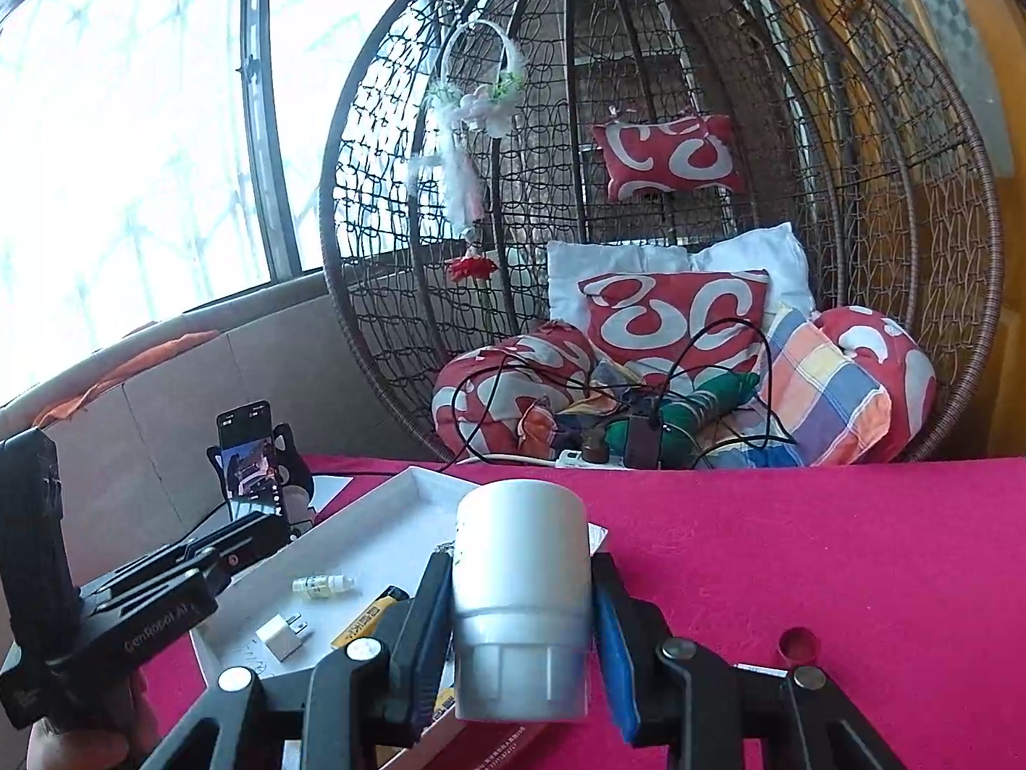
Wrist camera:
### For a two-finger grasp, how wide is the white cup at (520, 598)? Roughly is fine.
0.03 metres

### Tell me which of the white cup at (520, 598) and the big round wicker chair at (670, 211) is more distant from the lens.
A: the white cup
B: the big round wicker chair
B

